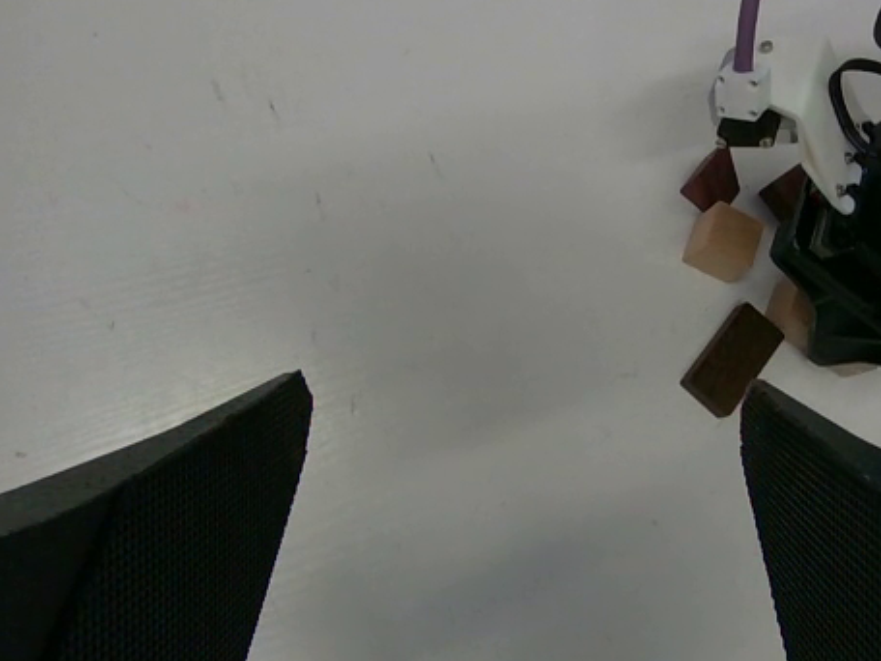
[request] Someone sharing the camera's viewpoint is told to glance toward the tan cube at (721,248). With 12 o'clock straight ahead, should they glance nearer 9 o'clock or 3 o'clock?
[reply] 3 o'clock
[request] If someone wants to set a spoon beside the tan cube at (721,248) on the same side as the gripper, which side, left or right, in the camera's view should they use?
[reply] left
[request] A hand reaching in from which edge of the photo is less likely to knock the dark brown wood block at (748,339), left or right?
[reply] left
